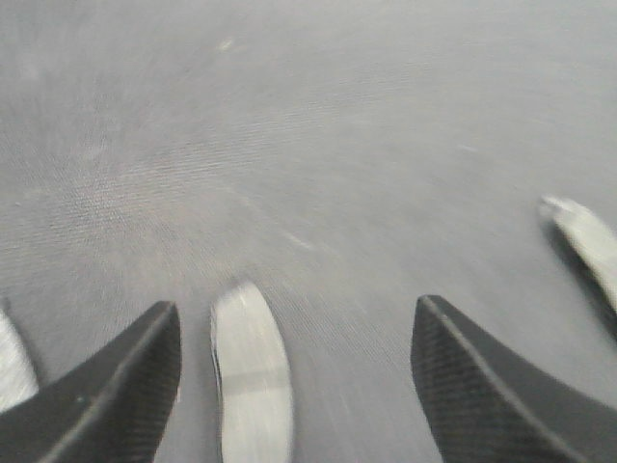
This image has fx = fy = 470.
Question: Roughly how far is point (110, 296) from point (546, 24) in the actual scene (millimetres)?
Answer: 430mm or so.

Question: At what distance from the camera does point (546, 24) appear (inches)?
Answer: Point (546, 24) sits about 17.2in away.

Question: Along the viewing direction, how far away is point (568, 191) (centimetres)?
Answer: Close to 34.3cm.

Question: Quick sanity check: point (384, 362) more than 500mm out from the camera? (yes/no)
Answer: no

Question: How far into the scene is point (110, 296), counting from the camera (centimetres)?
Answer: I'd say 24.9cm.

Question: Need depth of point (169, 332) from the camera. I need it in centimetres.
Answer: Its depth is about 11.0cm.

